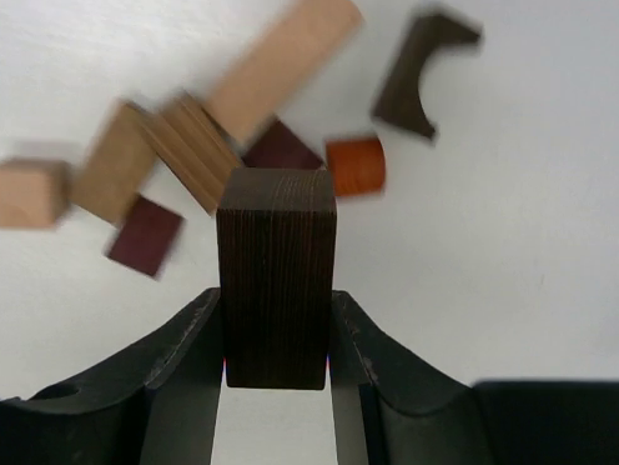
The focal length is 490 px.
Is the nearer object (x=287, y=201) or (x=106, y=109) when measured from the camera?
(x=287, y=201)

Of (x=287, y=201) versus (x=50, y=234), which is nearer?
(x=287, y=201)

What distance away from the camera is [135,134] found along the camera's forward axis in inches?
9.69

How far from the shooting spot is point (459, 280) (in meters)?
0.327

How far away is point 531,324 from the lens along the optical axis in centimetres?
34.8

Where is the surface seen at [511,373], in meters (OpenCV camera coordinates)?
(0.148, 0.103, 0.359)

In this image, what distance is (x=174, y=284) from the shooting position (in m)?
0.291

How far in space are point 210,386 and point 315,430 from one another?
24.9cm

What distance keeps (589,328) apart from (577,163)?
0.418 feet

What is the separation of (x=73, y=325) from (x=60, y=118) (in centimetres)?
12.2

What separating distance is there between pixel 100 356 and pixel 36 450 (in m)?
0.278

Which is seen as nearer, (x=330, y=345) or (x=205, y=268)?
(x=330, y=345)

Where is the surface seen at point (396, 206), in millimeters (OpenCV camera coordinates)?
(53, -16, 302)

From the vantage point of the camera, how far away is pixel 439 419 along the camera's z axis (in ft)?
0.141

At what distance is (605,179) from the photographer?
0.322 metres

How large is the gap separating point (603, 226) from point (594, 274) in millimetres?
35

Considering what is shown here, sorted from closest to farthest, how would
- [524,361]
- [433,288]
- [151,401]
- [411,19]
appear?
[151,401], [411,19], [433,288], [524,361]

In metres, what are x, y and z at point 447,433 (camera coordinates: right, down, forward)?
(0.012, 0.018, 0.043)

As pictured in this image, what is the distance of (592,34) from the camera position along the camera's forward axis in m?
0.290

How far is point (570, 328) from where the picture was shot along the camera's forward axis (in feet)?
1.168

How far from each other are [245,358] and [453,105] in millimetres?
214

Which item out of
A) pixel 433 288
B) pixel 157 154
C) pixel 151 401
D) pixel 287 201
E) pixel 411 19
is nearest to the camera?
pixel 151 401

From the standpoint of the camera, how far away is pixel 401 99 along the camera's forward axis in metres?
0.263
